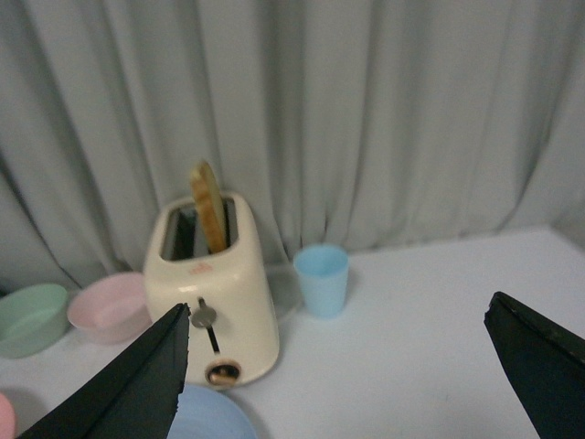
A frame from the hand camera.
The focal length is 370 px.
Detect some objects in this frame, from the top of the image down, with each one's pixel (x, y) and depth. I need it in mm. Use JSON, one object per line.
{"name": "gray curtain", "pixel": [353, 124], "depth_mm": 480}
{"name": "bread slice", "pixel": [208, 202], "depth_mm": 408}
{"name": "light blue cup", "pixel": [322, 270], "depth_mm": 529}
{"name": "pink bowl", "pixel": [112, 309], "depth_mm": 562}
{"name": "green bowl", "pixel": [32, 318], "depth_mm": 560}
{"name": "cream toaster", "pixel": [233, 341], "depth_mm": 389}
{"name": "blue plate", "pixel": [203, 412], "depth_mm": 393}

